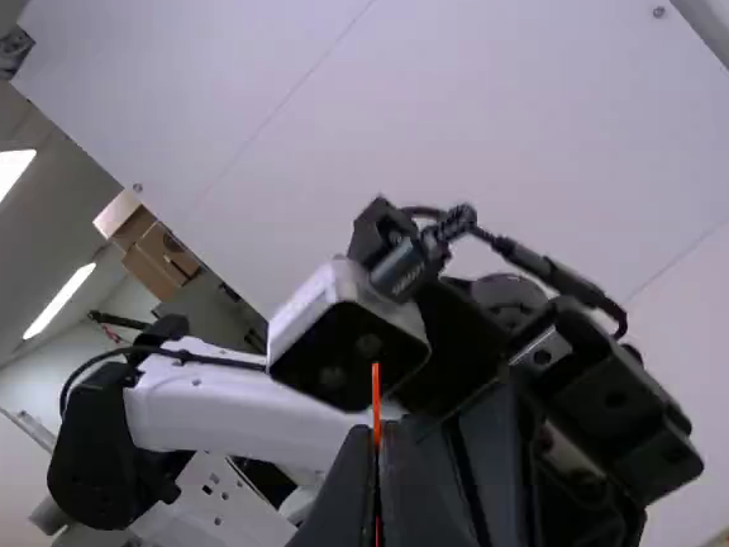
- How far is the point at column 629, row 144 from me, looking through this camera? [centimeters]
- It's about 71.6 cm away.
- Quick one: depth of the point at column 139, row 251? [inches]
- Close to 111.0 in.
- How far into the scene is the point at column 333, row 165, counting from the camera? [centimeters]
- Its depth is about 77.0 cm.
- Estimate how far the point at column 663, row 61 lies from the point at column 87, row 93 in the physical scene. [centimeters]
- Looks like 86.5 cm.
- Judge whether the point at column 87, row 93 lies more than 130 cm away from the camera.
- No.
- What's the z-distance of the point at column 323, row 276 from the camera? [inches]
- I'd estimate 6.3 in.
